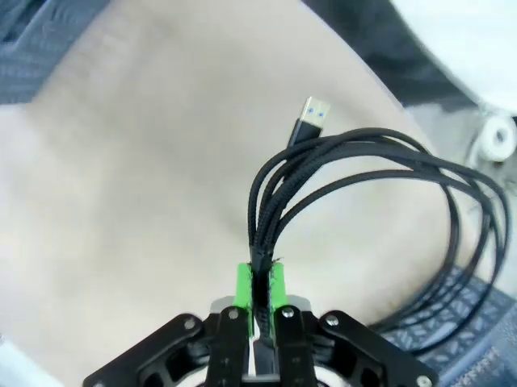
the metal USB plug physical width (millimeters) = 12
